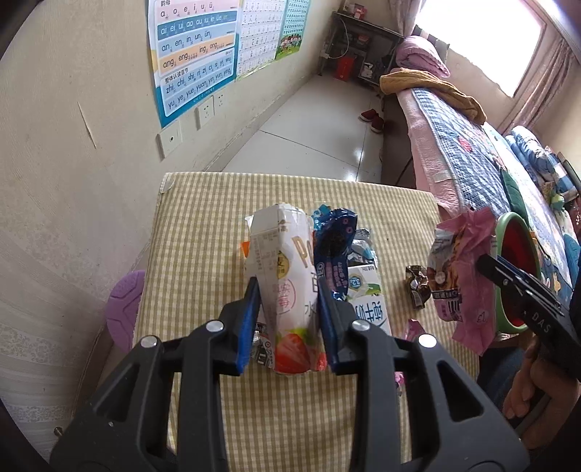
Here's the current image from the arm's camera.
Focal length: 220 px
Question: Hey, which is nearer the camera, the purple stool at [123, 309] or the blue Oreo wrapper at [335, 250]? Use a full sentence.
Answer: From the camera's viewpoint, the closer of the purple stool at [123, 309] and the blue Oreo wrapper at [335, 250] is the blue Oreo wrapper.

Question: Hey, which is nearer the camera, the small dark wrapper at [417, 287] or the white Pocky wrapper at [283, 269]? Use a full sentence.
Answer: From the camera's viewpoint, the closer of the small dark wrapper at [417, 287] and the white Pocky wrapper at [283, 269] is the white Pocky wrapper.

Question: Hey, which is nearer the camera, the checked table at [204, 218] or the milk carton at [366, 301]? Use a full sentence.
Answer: From the camera's viewpoint, the closer of the checked table at [204, 218] and the milk carton at [366, 301] is the milk carton.

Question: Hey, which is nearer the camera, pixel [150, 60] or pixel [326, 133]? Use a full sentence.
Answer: From the camera's viewpoint, the closer of pixel [150, 60] and pixel [326, 133] is pixel [150, 60].

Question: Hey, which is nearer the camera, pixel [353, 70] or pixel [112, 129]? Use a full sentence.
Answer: From the camera's viewpoint, the closer of pixel [353, 70] and pixel [112, 129] is pixel [112, 129].

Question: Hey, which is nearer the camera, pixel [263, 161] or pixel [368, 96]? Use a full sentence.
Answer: From the camera's viewpoint, the closer of pixel [263, 161] and pixel [368, 96] is pixel [263, 161].

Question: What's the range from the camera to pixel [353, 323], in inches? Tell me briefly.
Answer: Looking through the camera, pixel [353, 323] is about 2.9 inches away.

